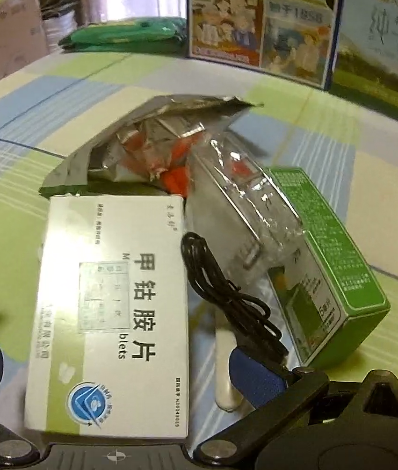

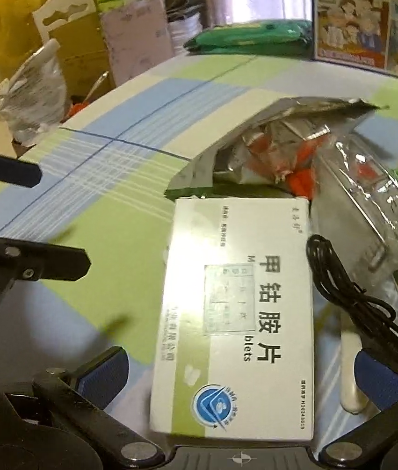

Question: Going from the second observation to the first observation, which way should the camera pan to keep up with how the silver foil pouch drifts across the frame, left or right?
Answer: left

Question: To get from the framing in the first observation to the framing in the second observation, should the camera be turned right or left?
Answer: left

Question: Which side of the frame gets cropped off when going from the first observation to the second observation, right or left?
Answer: right

